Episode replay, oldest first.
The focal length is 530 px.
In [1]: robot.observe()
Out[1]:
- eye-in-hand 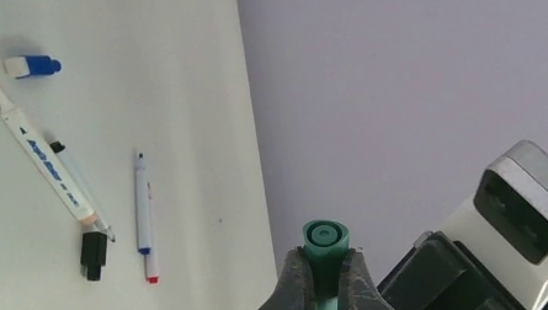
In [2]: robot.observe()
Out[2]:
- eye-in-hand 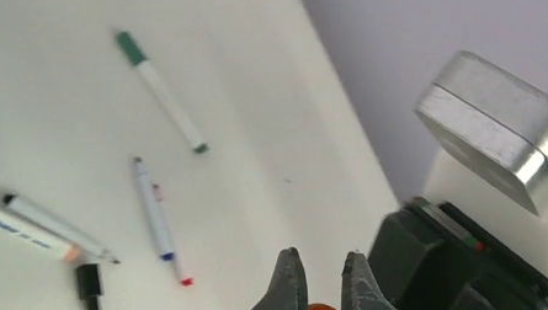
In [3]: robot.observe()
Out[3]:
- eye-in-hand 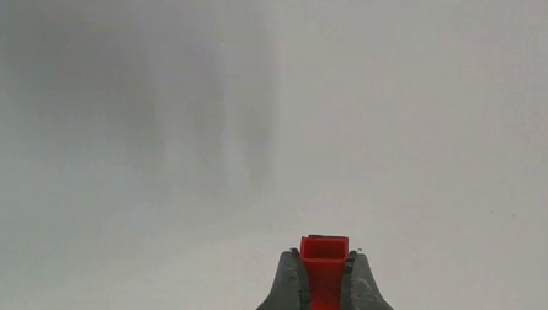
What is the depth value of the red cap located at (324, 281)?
12.0 centimetres

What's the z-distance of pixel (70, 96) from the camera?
16.9 centimetres

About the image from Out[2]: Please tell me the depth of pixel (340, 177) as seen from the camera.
60.4 centimetres

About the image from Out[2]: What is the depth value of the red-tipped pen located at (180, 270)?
42.3 centimetres

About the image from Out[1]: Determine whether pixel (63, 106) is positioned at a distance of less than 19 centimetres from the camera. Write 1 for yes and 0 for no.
0

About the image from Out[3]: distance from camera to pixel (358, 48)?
20.5 centimetres

